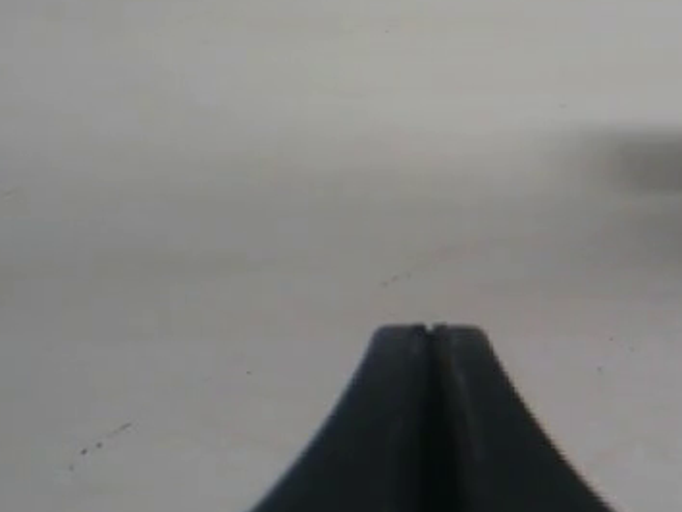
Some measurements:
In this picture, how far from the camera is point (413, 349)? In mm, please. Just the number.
110
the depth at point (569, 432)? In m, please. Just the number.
0.326
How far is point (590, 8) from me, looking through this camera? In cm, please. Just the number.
54.7
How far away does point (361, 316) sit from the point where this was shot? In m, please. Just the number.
0.372
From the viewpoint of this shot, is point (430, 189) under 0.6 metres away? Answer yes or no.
yes
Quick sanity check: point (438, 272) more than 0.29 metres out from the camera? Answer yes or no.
yes
